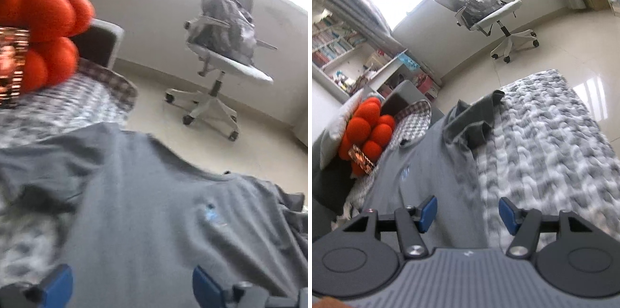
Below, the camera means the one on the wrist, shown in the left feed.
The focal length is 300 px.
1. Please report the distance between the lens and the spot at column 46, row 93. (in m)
0.656
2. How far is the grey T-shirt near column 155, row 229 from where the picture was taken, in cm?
36.3
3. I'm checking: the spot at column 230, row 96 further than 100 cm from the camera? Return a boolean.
true
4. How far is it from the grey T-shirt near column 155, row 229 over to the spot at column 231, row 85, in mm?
2377
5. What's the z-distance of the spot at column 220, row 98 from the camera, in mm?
2535
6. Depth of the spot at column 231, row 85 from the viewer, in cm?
253.7
